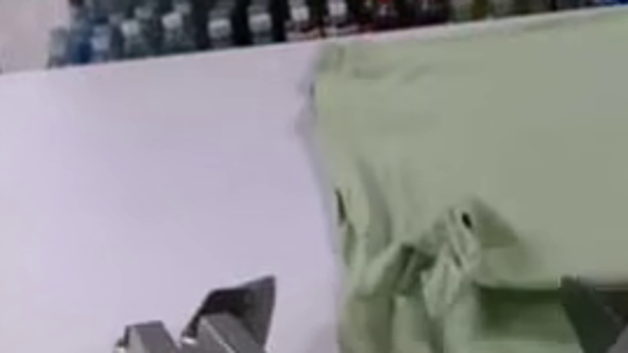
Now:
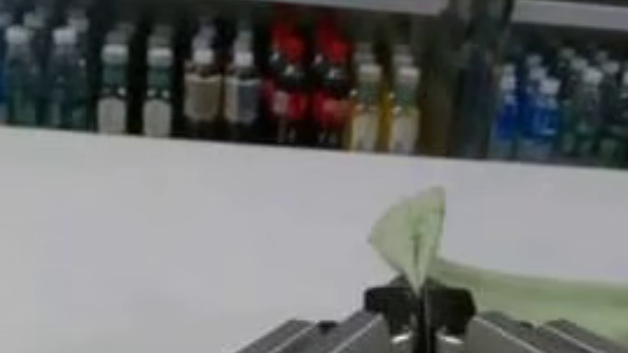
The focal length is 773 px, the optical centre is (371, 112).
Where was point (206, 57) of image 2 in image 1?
[303, 14]
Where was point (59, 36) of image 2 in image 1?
[167, 21]
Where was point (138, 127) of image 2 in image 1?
hidden
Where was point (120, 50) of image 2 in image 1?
[223, 23]
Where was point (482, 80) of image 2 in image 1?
out of view
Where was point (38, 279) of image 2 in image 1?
[137, 164]
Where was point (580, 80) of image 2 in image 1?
out of view
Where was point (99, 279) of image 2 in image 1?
[188, 157]
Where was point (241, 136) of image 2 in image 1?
hidden
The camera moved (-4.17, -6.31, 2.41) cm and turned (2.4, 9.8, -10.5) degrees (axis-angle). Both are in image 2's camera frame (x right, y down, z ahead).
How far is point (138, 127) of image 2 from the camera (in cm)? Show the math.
Same point in image 1: hidden, so can't triangulate
Depth ≈ 135.8 cm
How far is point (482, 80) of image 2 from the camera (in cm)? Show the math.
Same point in image 1: out of view, so can't triangulate
Depth ≈ 128.5 cm
